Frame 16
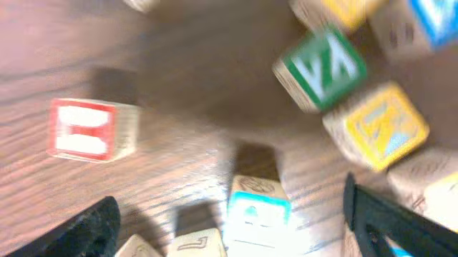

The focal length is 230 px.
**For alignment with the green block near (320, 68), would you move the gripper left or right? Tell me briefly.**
Right, that's it.

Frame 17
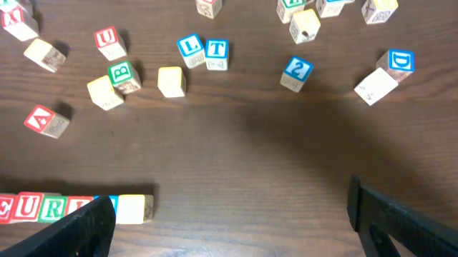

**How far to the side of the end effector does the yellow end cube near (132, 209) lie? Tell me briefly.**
About 104 millimeters to the left.

